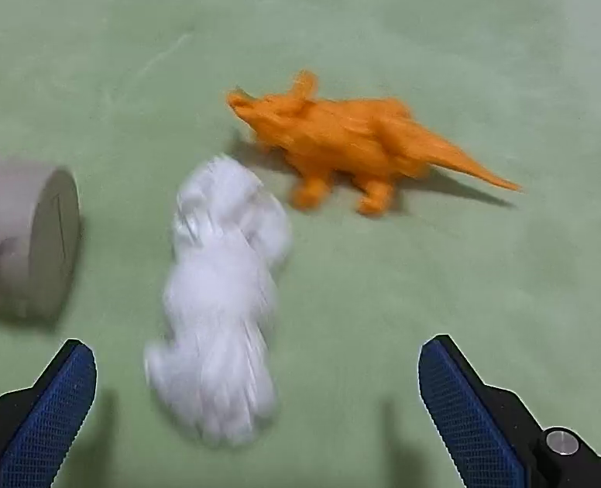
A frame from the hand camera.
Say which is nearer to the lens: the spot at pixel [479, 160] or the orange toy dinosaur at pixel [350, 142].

the orange toy dinosaur at pixel [350, 142]

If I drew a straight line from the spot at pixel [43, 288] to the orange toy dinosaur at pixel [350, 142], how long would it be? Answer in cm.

12.1 cm

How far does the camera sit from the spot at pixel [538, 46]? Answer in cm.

27.1 cm

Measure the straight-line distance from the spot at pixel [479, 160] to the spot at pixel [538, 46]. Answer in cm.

13.6 cm

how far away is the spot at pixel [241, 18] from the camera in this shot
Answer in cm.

23.5 cm

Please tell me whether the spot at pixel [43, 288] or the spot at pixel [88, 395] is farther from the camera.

the spot at pixel [43, 288]

